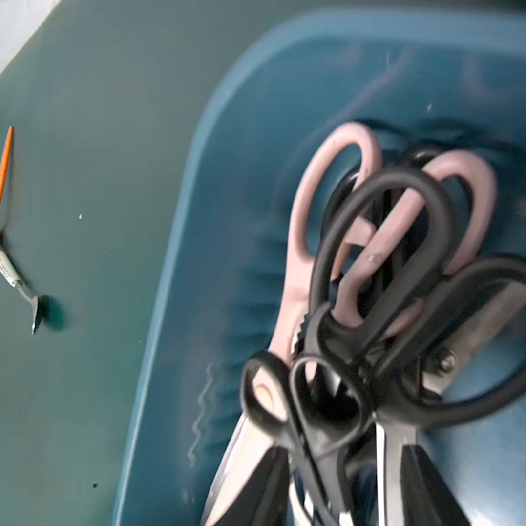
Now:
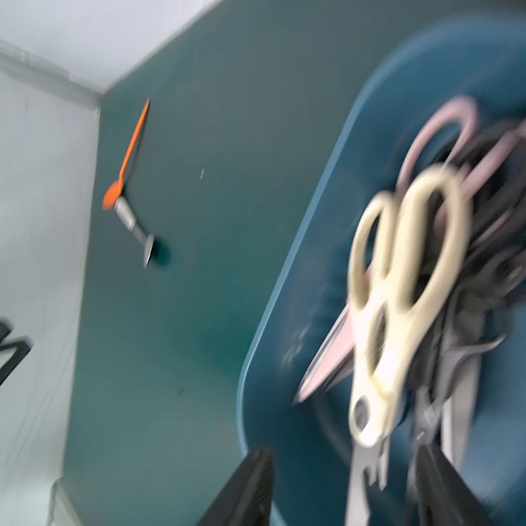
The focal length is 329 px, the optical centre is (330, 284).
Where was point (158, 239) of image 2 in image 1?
[46, 297]
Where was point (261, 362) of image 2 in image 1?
[143, 502]
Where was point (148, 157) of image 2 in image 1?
[23, 195]
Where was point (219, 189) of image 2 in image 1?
[102, 234]
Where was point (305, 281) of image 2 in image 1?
[182, 388]
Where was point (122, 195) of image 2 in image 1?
[0, 245]
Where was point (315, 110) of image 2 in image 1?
[195, 130]
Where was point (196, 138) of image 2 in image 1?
[69, 171]
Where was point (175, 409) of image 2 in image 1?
[90, 509]
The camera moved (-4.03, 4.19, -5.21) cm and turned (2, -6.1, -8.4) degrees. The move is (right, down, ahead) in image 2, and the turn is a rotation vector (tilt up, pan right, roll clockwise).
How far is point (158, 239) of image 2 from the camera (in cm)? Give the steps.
Same point in image 1: (46, 297)
Lens distortion: small
Without the rotation = (46, 297) rotated by (-2, 6.1, 8.4) degrees = (102, 271)
Parallax in x = 102 - 158 = -56 px
Pixels from centre = 102 - 330 = -228 px
Depth = (focal length * move right - pixels from centre * move ahead) / parallax = (329 * (-4.03) - (-228) * (-5.21)) / (-56) = (-1325.87 - 1187.88) / (-56) = -2513.75 / (-56) = 44.9 cm
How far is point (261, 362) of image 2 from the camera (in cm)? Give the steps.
Same point in image 1: (143, 502)
Lens distortion: small, but non-square pixels can throw off triangulation
Depth: about 21.3 cm
